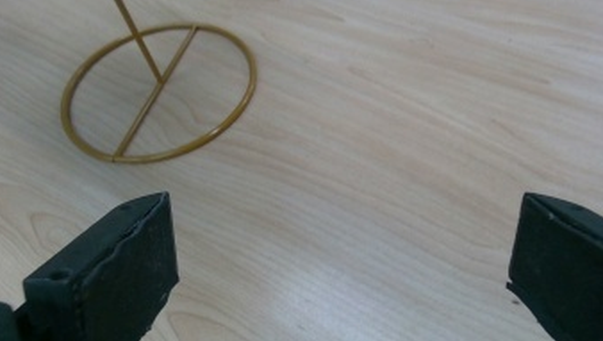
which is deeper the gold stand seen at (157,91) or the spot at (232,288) gold stand seen at (157,91)
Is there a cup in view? No, there isn't.
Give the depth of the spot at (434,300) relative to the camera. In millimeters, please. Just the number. 208
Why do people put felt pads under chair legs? Felt pads help keep chairs from scratching the floor and make them quieter to move.
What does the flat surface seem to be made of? Wood or wood-look laminate
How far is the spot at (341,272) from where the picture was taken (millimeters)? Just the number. 221
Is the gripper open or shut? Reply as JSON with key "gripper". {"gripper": "open"}
